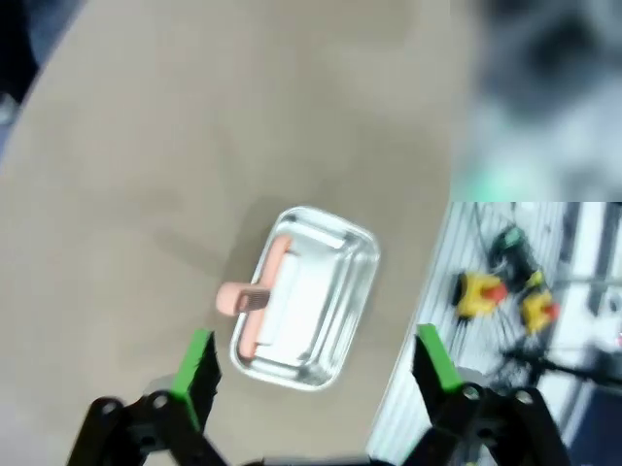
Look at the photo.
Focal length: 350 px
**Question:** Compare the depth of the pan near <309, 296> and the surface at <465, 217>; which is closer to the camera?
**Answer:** The pan near <309, 296>

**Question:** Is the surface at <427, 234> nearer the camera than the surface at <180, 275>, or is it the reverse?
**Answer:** The surface at <180, 275>

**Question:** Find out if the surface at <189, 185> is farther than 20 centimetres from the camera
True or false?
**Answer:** True

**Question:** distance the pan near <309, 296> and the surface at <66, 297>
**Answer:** 29.6 centimetres

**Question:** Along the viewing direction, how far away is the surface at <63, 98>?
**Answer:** 33.4 centimetres

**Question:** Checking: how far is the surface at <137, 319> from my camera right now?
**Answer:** 36.5 centimetres

